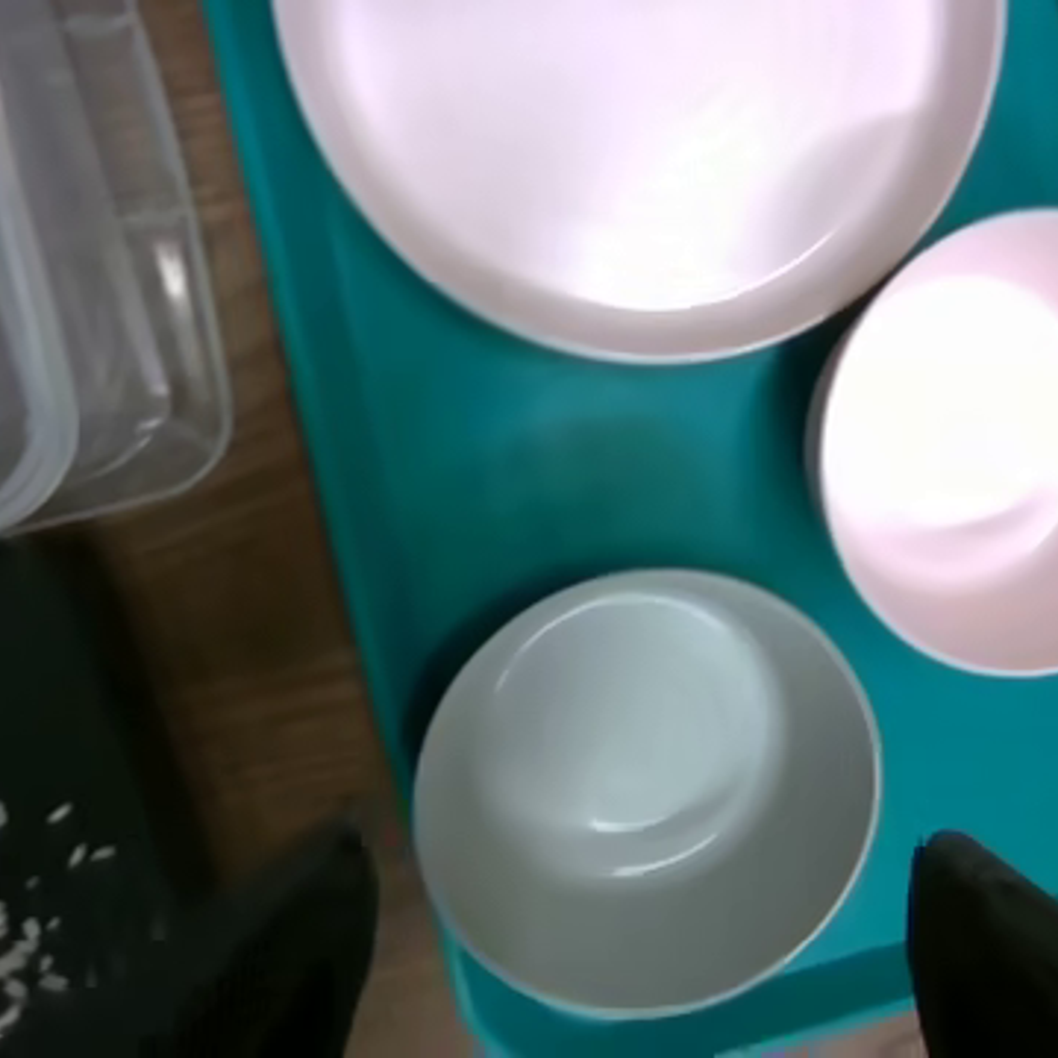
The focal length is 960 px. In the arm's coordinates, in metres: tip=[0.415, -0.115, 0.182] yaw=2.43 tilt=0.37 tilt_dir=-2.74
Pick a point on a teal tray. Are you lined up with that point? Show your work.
Teal tray: at (530, 468)
Going straight down, the gripper lands at: (535, 565)
Error right in the image ≈ -0.001 m
Error up in the image ≈ 0.028 m
Image right, in the arm's axes = (cos(yaw), sin(yaw)) = (cos(2.43), sin(2.43)) = (-0.757, 0.653)
Image up, in the arm's axes = (-sin(yaw), cos(yaw)) = (-0.653, -0.757)
Move = error right · image right + error up · image up = -0.001 · (-0.757, 0.653) + 0.028 · (-0.653, -0.757) = (-0.018, -0.022) m
Target = tip + move = (0.415, -0.115) + (-0.018, -0.022) = (0.397, -0.137) m
Length of the move = √((-0.018)² + (-0.022)²) = 0.028 m
Lined up (within 0.02 m)? 0.028 ≥ 0.02, so no
